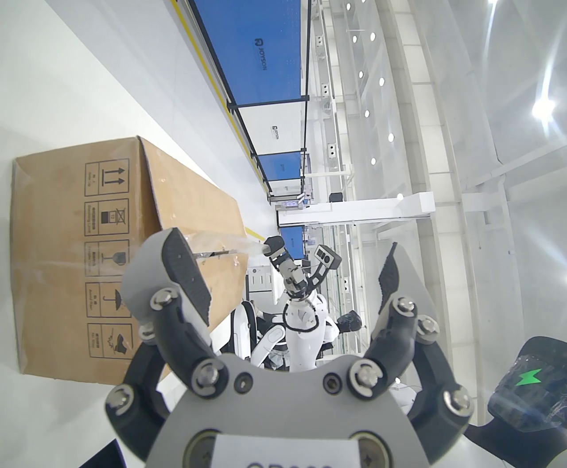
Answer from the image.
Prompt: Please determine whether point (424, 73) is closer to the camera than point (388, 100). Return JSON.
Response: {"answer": true}

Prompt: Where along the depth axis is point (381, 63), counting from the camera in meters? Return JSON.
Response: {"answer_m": 6.04}

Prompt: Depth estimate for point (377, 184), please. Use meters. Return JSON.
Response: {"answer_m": 6.99}

